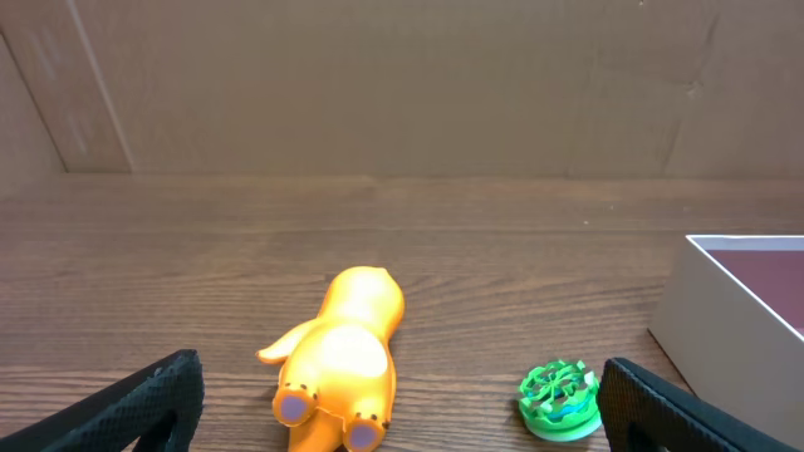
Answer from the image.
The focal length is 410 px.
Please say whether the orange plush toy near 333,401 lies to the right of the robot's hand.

no

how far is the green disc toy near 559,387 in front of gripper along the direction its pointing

4.3 in

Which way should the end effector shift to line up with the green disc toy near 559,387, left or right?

right

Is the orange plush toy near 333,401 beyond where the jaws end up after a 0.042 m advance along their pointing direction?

yes

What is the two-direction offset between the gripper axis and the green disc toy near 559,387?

3.7 in to the right and 4.9 in down

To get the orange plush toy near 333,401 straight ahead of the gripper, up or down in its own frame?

down

